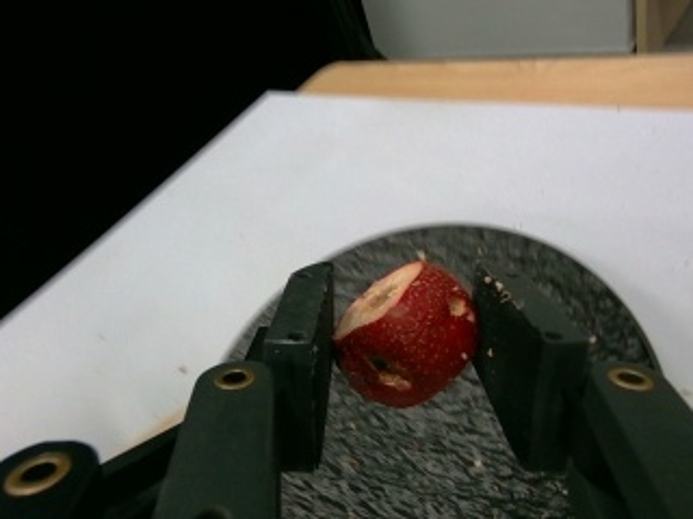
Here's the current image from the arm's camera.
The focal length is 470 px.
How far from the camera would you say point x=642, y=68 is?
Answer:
0.337 meters
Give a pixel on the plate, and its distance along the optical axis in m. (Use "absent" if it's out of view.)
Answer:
x=399, y=459, 0.199 meters
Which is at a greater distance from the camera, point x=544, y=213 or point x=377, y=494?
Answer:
point x=544, y=213
